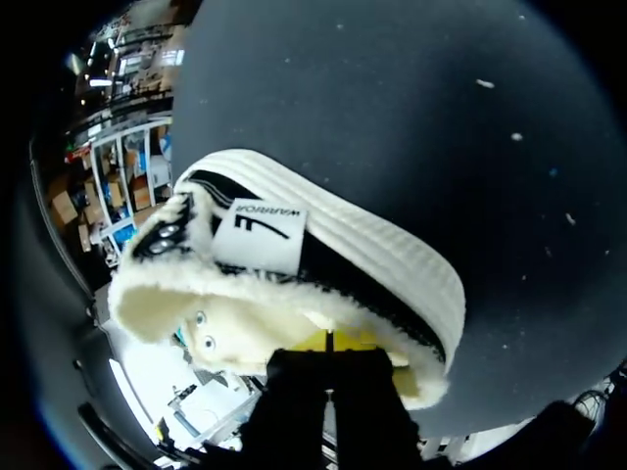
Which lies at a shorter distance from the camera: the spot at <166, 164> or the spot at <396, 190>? The spot at <396, 190>.
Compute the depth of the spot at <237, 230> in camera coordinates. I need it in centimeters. 8.0 centimeters.
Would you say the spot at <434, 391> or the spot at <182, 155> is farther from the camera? The spot at <182, 155>.
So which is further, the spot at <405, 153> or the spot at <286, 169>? The spot at <286, 169>.
